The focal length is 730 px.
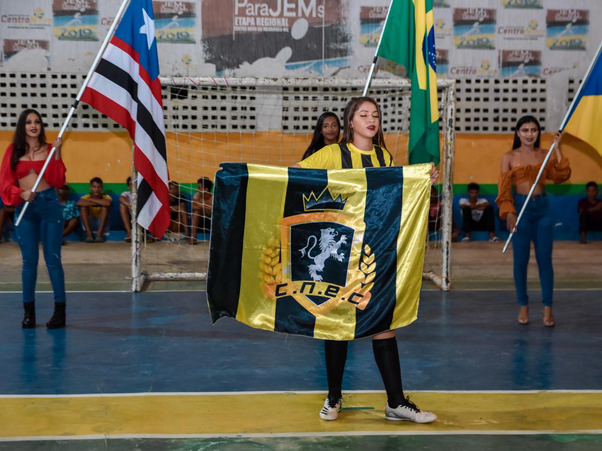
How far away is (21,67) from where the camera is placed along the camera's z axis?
36.8ft

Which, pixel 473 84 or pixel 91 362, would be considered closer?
pixel 91 362

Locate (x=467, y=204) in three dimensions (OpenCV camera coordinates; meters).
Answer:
(2.65, -0.33, 11.52)

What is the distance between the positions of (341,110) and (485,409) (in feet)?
25.9

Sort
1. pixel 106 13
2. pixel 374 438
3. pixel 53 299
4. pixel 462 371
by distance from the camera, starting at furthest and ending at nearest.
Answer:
pixel 106 13 > pixel 53 299 > pixel 462 371 > pixel 374 438

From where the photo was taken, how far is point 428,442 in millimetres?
3521

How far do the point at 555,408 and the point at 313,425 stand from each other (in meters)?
1.36

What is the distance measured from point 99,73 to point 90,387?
108 inches

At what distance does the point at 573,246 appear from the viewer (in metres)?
11.1

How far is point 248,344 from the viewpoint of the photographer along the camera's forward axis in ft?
17.6

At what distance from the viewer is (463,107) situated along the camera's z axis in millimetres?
11762

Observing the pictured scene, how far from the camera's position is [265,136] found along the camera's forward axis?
455 inches

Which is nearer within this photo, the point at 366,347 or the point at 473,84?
the point at 366,347

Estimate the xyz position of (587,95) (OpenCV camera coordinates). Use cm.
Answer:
(235, -106, 590)

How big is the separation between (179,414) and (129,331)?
6.52ft

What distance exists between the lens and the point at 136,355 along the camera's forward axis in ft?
16.5

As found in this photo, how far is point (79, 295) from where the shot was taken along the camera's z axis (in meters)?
7.07

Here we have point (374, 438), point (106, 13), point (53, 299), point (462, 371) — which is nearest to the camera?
point (374, 438)

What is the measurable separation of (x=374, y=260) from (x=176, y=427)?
51.9 inches

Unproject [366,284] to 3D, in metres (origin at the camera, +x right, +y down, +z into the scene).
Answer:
(0.34, 0.30, 3.75)

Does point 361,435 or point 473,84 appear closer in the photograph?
point 361,435

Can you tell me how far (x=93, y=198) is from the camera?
11.2 metres

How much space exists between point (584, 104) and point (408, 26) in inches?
62.4
